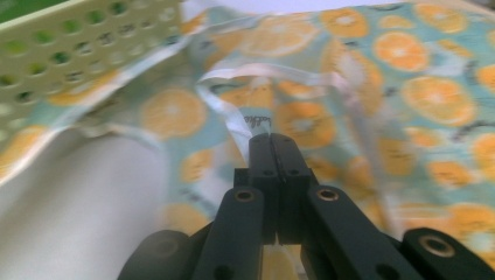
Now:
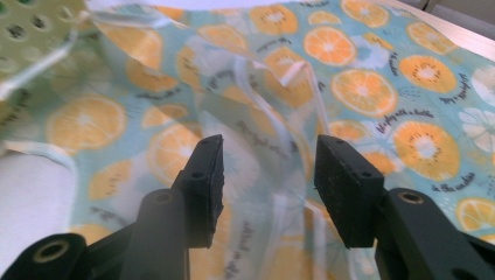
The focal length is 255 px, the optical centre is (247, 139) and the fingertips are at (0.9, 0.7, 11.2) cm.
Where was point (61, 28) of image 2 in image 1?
[160, 28]
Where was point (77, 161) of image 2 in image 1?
[167, 147]
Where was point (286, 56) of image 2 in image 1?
[354, 60]
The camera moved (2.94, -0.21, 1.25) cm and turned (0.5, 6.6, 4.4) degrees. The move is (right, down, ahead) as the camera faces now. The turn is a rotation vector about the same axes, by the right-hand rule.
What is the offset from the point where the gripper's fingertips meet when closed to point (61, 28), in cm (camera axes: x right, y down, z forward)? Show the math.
In image 1: (160, 28)
Lens distortion: small
Corrected for the turn = (160, 28) rotated by (-0.5, -6.6, -4.4) degrees = (117, 34)
Disparity in x = 117 - 61 = 56 px
Pixels from centre = 117 - 247 = -130 px
Depth = (focal length * move right - pixels from centre * move ahead) / disparity = (255 * 2.94 - (-130) * 1.25) / 56 = (749.7 - (-162.5)) / 56 = 912.2 / 56 = 16.3 cm
Right of the camera: about -12.0 cm
Down from the camera: about -7.2 cm
From the fingertips = (right, down, depth) - fingertips = (-12.0, -7.2, 16.3) - (0.9, 0.7, 11.2) = (-12.9, -7.9, 5.1) cm
Between the fingers? no
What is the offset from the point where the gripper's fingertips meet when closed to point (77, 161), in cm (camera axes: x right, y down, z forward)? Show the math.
In image 1: (167, 147)
Lens distortion: small
Corrected for the turn = (167, 147) rotated by (-0.5, -6.6, -4.4) degrees = (134, 157)
Disparity in x = 134 - 77 = 57 px
Pixels from centre = 134 - 247 = -113 px
Depth = (focal length * move right - pixels from centre * move ahead) / disparity = (255 * 2.94 - (-113) * 1.25) / 57 = (749.7 - (-141.25)) / 57 = 890.95 / 57 = 15.6 cm
Right of the camera = (x - centre x) * depth / focal length = (77 - 247) * 15.6 / 255 = -10.4 cm
Down from the camera = (y - centre y) * depth / focal length = (161 - 139) * 15.6 / 255 = 1.3 cm
From the fingertips = (right, down, depth) - fingertips = (-10.4, 1.3, 15.6) - (0.9, 0.7, 11.2) = (-11.3, 0.6, 4.4) cm
Between the fingers? no
